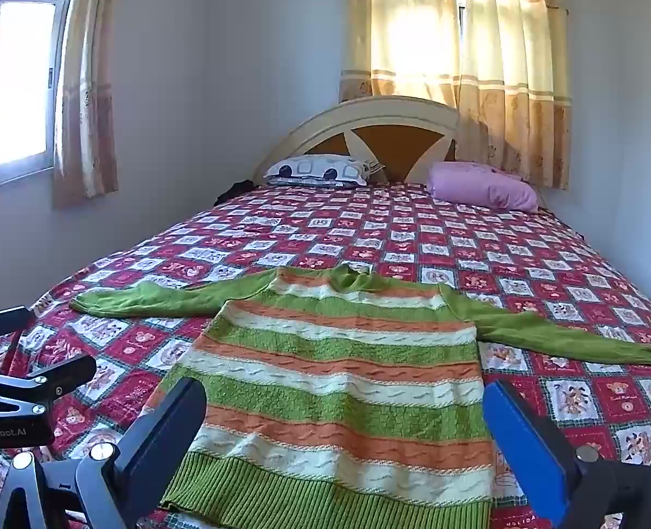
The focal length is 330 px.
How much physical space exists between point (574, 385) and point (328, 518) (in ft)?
1.196

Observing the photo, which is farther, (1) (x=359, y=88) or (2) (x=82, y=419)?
(1) (x=359, y=88)

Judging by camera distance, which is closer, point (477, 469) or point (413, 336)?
point (477, 469)

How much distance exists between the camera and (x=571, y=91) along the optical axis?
144.7cm

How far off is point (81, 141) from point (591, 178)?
9.519 feet

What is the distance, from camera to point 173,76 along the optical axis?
181.3cm

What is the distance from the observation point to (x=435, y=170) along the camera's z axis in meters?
1.650

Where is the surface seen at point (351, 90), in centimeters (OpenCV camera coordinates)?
(14.8, -108.8, 188.7)

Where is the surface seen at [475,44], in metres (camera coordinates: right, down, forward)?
(0.851, -1.318, 1.508)

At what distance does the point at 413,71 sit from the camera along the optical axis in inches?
69.14

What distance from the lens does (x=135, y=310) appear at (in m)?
0.551

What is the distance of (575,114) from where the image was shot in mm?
1509

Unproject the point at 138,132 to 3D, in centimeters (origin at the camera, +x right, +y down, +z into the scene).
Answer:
(-110.9, -79.4, 164.1)

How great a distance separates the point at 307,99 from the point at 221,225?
4.424 feet

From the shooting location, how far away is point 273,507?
236 mm

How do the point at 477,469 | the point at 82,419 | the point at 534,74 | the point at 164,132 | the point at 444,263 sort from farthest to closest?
the point at 164,132 > the point at 534,74 > the point at 444,263 > the point at 82,419 > the point at 477,469

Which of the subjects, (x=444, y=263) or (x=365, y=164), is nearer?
(x=444, y=263)

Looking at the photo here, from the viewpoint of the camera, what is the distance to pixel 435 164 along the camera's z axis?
70.70 inches

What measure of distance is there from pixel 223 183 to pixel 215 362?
2154 mm

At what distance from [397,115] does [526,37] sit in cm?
100.1

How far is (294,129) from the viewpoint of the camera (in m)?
2.070

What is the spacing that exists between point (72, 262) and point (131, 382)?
137.2cm

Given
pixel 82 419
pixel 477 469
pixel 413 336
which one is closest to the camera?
pixel 477 469
